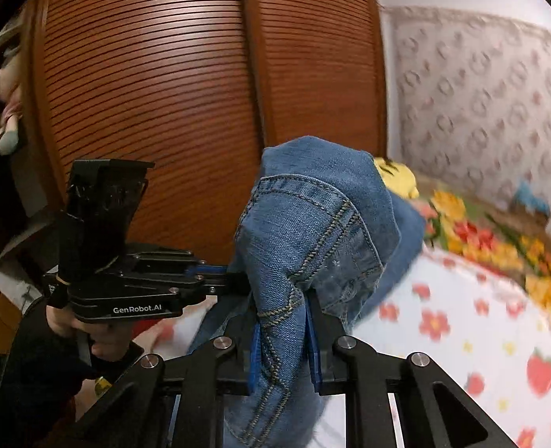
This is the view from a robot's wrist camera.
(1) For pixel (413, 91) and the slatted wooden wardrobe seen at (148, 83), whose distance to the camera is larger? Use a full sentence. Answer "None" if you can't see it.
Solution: Of the pair pixel (413, 91) and the slatted wooden wardrobe seen at (148, 83), the one farther out is pixel (413, 91).
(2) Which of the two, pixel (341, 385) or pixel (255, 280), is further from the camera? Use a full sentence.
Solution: Between pixel (341, 385) and pixel (255, 280), the object deeper in the scene is pixel (255, 280).
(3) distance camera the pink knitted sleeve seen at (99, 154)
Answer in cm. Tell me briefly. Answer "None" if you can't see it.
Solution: None
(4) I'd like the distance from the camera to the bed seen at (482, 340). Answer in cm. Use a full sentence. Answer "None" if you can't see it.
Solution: From the viewpoint of this photo, the bed seen at (482, 340) is 25.7 cm away.
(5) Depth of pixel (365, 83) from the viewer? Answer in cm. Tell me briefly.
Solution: The distance from the camera to pixel (365, 83) is 81.5 cm.
